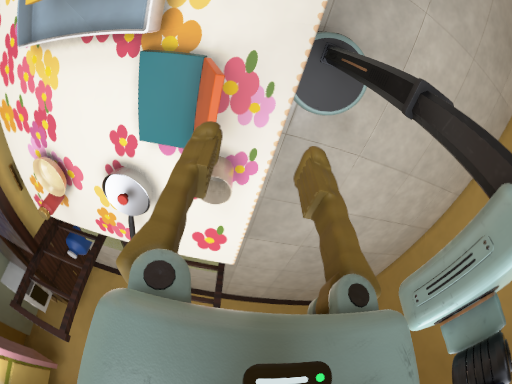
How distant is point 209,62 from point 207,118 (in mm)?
109

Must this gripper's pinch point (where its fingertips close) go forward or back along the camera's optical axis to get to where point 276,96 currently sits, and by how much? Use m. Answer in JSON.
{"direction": "forward", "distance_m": 0.301}

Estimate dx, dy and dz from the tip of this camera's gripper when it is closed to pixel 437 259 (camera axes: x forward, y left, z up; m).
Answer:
(0.061, -0.223, -0.107)

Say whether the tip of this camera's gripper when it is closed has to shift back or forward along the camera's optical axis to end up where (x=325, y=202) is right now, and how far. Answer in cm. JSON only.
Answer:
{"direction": "back", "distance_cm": 3.0}

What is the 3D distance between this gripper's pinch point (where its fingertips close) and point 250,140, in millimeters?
390

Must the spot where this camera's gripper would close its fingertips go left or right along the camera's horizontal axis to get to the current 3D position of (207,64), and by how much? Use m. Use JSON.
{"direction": "left", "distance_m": 0.085}

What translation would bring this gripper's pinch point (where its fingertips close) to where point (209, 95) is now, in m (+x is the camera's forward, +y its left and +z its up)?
(0.163, 0.072, 0.121)

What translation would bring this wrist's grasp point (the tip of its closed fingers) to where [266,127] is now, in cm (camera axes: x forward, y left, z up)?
(35.3, -2.1, 12.6)

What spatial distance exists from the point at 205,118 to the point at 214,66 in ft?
0.283

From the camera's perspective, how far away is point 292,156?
141.4 centimetres

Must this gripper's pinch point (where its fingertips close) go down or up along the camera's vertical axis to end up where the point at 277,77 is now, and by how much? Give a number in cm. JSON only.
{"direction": "up", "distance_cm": 21.4}

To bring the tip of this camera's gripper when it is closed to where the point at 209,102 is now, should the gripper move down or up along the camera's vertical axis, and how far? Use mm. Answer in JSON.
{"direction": "up", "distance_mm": 109}

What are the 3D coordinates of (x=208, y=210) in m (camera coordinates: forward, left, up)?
(0.678, 0.151, -0.059)

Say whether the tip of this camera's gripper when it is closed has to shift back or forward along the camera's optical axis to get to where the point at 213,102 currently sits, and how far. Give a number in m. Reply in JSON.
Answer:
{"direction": "forward", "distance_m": 0.157}

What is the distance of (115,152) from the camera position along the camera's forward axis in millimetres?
529

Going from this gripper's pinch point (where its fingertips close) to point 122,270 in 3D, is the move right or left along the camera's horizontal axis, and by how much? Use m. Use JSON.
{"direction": "left", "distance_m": 0.043}

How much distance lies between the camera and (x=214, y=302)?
96.5 cm

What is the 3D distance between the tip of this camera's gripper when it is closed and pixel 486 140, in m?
0.310

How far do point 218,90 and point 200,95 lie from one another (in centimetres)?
11.7

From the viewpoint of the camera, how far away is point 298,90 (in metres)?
0.928
